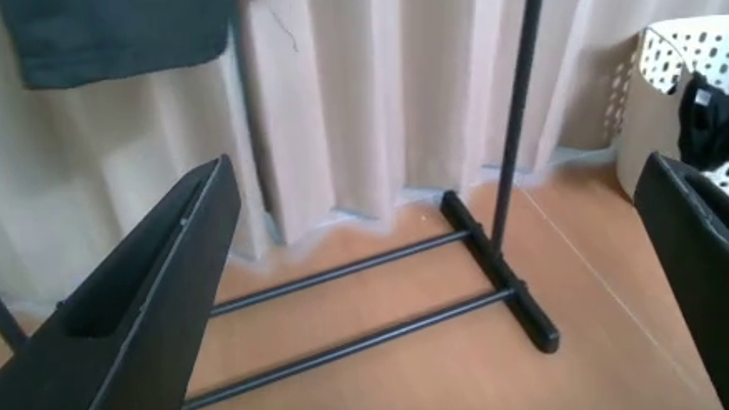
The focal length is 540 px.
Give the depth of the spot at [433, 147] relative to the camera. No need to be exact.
The spot at [433, 147] lies at roughly 1.11 m from the camera.

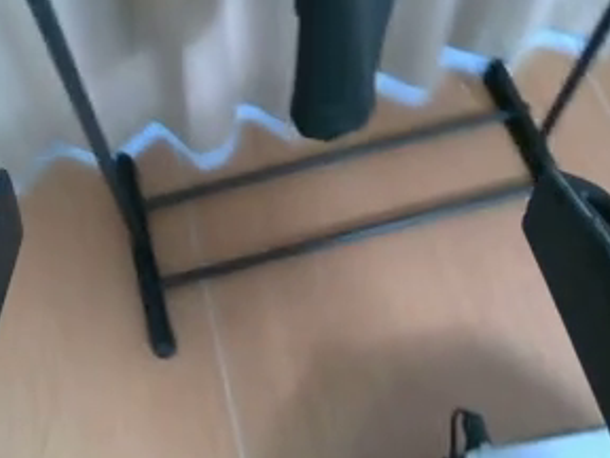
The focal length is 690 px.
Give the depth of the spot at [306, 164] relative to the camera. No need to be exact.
The spot at [306, 164] lies at roughly 1.34 m from the camera.

